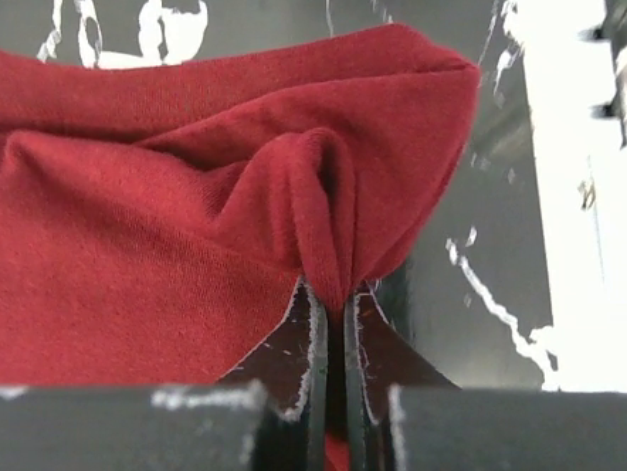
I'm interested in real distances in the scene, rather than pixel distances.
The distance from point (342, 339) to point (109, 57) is 14.2 cm.
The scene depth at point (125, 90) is 17.1 cm.
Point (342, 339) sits 10.3 cm from the camera.
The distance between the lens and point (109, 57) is 19.3 cm.
